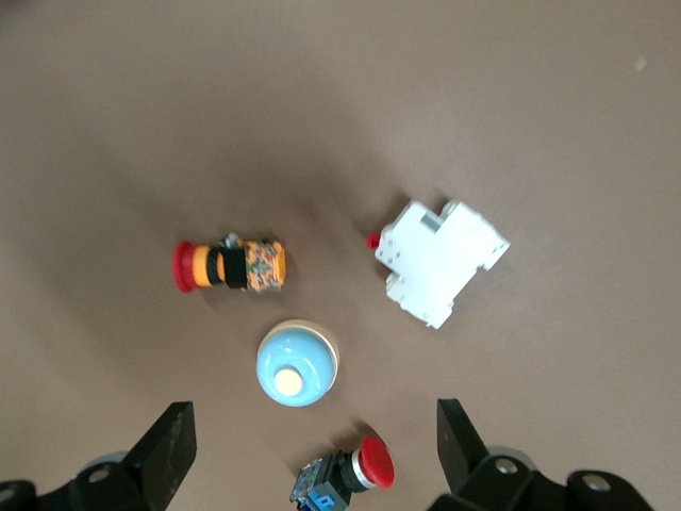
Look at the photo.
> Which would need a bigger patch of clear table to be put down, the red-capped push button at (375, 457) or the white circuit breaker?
the white circuit breaker
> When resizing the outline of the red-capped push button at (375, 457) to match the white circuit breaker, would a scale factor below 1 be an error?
yes
